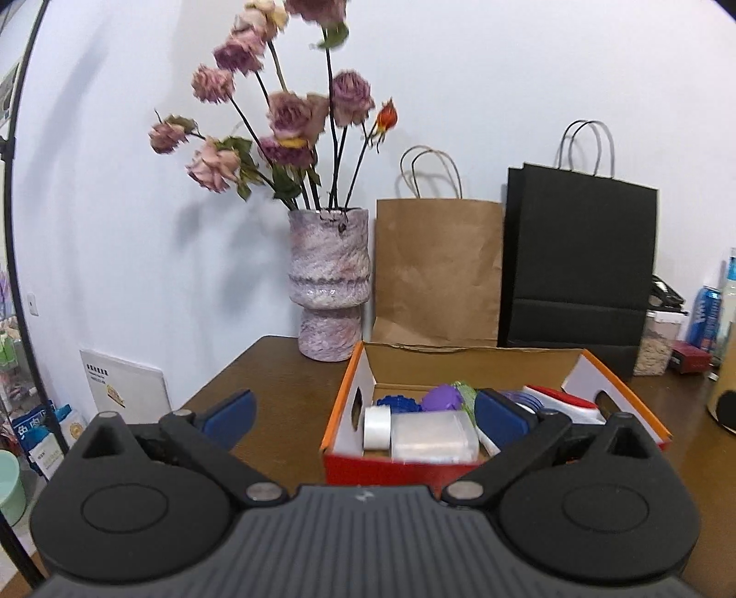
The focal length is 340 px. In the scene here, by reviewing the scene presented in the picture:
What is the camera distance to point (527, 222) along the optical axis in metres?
0.44

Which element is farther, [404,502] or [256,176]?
[256,176]

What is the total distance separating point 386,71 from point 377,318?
1.439 ft

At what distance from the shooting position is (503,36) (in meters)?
0.44

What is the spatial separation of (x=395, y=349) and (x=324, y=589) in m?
0.42

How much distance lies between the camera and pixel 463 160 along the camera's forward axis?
20.61 inches

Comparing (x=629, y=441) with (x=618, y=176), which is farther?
(x=618, y=176)

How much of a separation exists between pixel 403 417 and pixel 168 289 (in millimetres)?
638

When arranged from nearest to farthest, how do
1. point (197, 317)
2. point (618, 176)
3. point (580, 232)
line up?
1. point (580, 232)
2. point (618, 176)
3. point (197, 317)

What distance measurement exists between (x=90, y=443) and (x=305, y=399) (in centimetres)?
38.4

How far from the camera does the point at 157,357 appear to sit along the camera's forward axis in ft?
2.52

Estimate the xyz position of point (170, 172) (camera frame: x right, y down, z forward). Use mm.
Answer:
(-427, -294, 623)

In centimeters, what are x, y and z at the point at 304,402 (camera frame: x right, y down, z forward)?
(-7.9, 12.4, 42.9)

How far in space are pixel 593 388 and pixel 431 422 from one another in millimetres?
236

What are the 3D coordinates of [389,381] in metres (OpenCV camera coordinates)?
(0.032, 0.102, 0.462)

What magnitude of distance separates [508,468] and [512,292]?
17.56 inches

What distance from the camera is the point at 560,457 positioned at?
81 millimetres

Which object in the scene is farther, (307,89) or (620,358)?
(307,89)

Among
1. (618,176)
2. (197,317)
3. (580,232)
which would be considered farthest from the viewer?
(197,317)

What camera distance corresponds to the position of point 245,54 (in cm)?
30.4

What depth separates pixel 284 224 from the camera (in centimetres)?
61.2

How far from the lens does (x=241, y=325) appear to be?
68.9 centimetres

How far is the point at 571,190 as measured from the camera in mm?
413
